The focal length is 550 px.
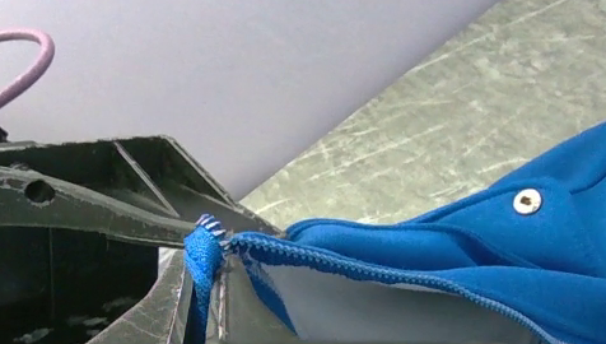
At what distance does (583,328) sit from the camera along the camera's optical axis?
25.9cm

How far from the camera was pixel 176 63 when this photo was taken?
2.312ft

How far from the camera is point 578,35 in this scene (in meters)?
0.665

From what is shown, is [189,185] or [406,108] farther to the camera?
[406,108]

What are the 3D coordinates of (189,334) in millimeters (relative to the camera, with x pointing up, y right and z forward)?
(-27, -19, 88)

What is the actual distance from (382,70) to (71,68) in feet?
1.381

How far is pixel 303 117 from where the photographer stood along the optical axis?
80.9 cm

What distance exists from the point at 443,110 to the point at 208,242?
24.08 inches

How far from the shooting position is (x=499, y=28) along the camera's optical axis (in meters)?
0.745

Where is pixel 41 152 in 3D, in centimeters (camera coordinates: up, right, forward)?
(0.7, -9.5, 19.0)

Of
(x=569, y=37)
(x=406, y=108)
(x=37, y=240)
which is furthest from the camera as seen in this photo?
(x=406, y=108)

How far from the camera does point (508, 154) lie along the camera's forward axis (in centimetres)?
61.4

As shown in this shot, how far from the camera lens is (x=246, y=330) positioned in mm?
86

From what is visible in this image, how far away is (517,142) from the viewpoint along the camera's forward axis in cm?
61.8

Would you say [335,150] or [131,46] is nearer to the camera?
[131,46]

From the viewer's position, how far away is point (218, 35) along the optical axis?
70.4 centimetres

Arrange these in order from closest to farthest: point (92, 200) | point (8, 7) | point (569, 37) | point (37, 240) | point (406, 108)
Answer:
point (92, 200), point (37, 240), point (8, 7), point (569, 37), point (406, 108)

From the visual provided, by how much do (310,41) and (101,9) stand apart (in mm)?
271

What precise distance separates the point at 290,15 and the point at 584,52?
33.7 cm

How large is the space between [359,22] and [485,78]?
0.580 ft

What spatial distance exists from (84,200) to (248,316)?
102 mm

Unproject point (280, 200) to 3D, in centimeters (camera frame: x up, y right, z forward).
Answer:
(-4.1, -3.4, 77.7)
